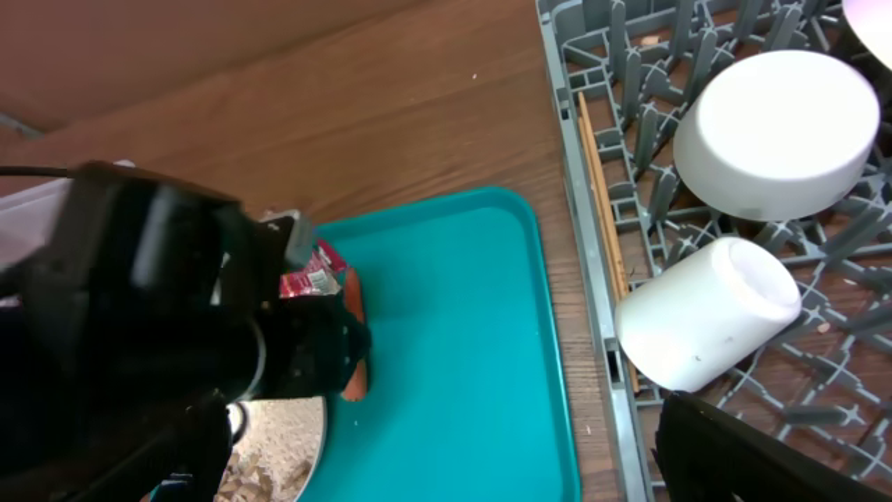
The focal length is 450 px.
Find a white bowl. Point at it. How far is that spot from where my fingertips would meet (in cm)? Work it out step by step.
Where the fingertips would meet: at (441, 415), depth ≈ 9.5 cm
White bowl: at (774, 133), depth ≈ 28.3 cm
Ahead = object depth − fingertip depth = 28.3 − 9.5 = 18.8 cm
Right of the fingertips ≈ 21.0 cm
Down from the fingertips ≈ -10.8 cm
Total distance = √(ahead² + right² + down²) = √(18.8² + 21.0² + (-10.8)²) = 30.2 cm
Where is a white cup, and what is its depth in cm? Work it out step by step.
Pixel: (704, 314)
Edges: (632, 362), (781, 263)
Span in the image = √((781 − 632)² + (362 − 263)²) = 179 px
Real span ≈ 10.1 cm
Distance from the camera = focal length × real span ÷ span in the image = 450 × 10.1 ÷ 179 = 25.4 cm
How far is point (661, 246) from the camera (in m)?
0.359
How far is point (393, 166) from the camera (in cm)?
49.6
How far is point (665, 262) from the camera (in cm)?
35.8
